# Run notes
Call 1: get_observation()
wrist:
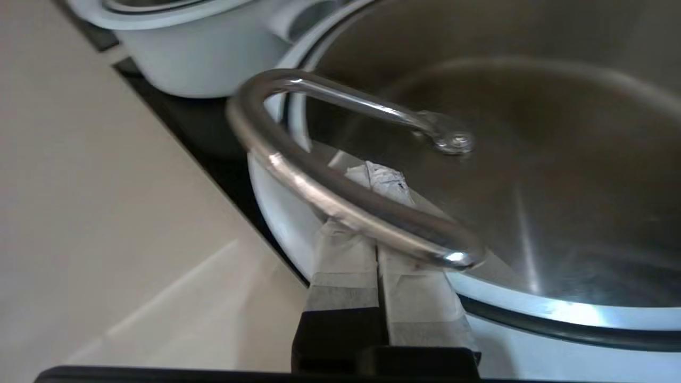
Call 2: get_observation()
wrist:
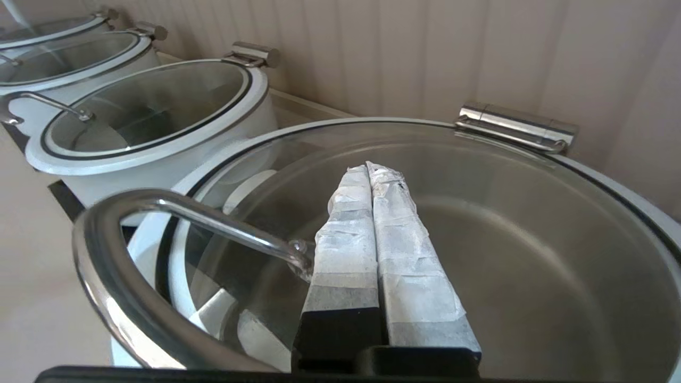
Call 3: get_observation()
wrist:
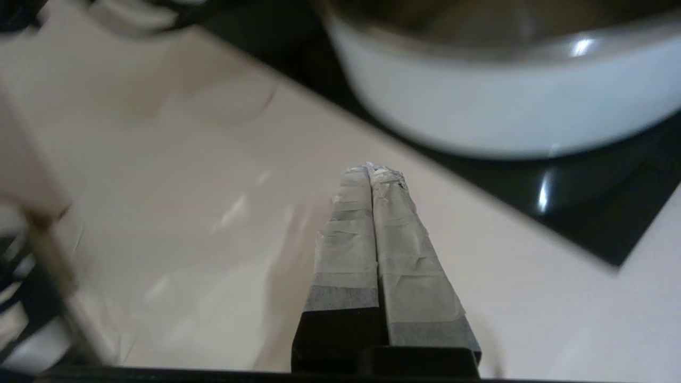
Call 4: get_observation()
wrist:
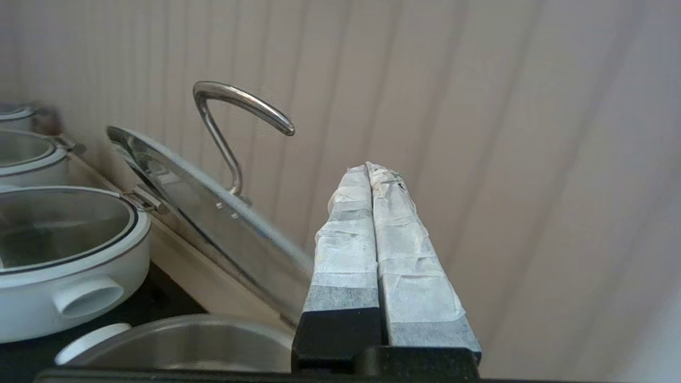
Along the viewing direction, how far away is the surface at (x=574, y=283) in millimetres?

~338mm

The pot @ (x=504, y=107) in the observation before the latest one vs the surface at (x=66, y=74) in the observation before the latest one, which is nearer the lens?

the pot @ (x=504, y=107) in the observation before the latest one

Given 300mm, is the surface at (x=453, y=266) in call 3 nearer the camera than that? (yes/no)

yes

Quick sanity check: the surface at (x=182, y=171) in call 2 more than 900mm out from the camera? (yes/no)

no

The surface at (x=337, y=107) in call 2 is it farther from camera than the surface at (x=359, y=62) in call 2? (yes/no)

yes

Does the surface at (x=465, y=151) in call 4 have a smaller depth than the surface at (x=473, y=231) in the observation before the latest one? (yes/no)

no

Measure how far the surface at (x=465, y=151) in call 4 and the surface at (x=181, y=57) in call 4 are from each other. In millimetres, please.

~551mm

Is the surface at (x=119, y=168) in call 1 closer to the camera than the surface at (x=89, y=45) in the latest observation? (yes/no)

yes

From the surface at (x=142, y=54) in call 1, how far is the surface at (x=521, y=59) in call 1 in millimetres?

~444mm

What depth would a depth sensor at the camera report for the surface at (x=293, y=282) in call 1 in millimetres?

~265mm

